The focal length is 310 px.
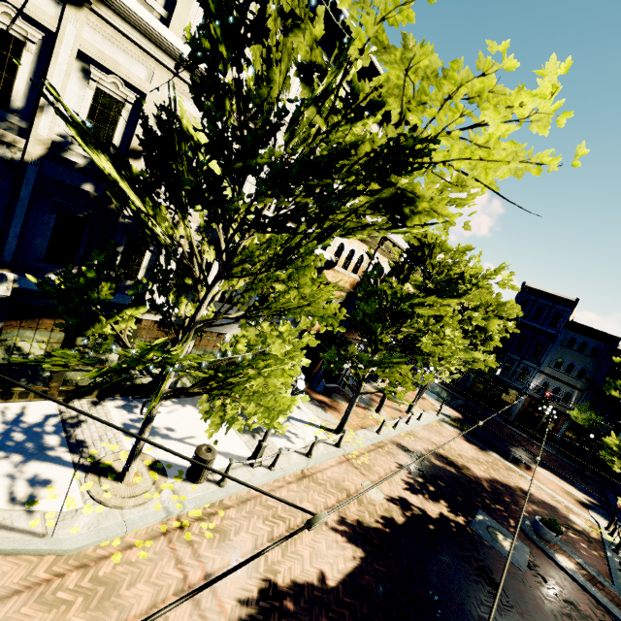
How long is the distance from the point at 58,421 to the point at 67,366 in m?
1.55

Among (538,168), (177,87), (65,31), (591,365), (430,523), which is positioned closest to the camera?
(538,168)

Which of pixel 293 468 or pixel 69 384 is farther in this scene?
pixel 293 468

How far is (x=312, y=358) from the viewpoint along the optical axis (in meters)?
18.2

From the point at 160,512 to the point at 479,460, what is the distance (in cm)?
1921

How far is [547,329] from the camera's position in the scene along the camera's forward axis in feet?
109

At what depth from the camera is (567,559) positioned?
1302cm

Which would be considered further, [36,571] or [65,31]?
[65,31]

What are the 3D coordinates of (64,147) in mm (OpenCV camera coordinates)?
(-5743, -3818, 7250)

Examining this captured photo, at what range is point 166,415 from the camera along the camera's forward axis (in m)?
10.8

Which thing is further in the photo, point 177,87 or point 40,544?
point 177,87

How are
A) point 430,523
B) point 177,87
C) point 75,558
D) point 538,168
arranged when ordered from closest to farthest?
1. point 538,168
2. point 75,558
3. point 177,87
4. point 430,523

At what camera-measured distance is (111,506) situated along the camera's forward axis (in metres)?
7.07

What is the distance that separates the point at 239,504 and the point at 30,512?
4644 millimetres

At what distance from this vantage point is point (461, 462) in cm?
1803

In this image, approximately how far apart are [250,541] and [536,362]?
121 feet

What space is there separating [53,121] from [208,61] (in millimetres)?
3983

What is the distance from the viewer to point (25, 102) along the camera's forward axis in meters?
6.57

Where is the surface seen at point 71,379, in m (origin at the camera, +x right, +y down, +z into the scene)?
(-7.28, 2.11, 9.45)

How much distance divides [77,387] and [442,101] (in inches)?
459

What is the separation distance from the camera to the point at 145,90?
303 inches

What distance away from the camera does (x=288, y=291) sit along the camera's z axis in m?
7.21

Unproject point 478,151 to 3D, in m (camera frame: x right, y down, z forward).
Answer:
(2.15, -2.03, 3.96)
